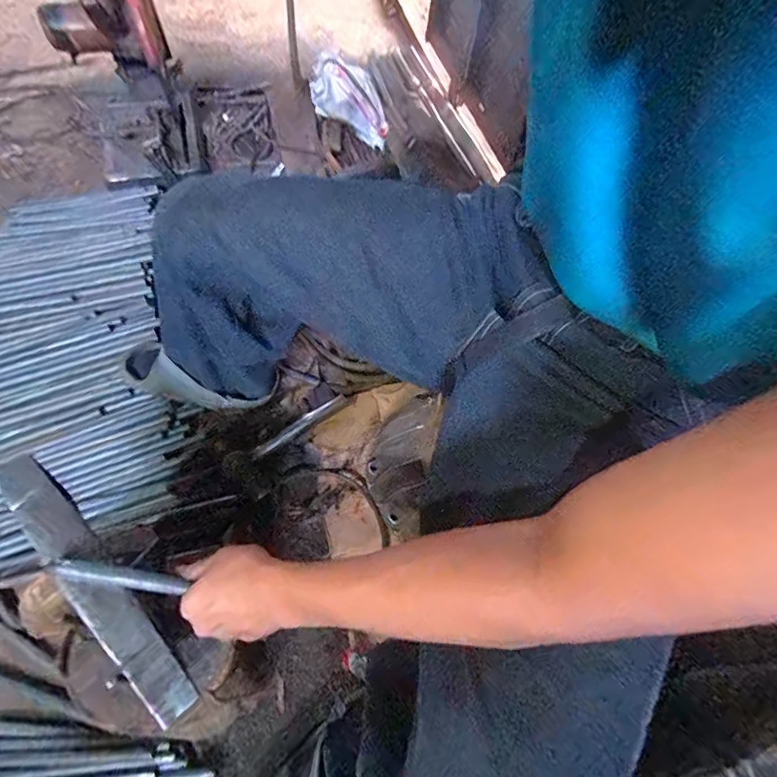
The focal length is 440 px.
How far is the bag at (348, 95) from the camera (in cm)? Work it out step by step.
Endpoints: (309, 82), (388, 131)
Physical size ≈ 29.7 cm
Apparent size = √((388 − 309)² + (131 − 82)²) = 93 px
Depth = focal length × physical size / apparent size = 440 × 29.7 / 93 = 140.5 cm
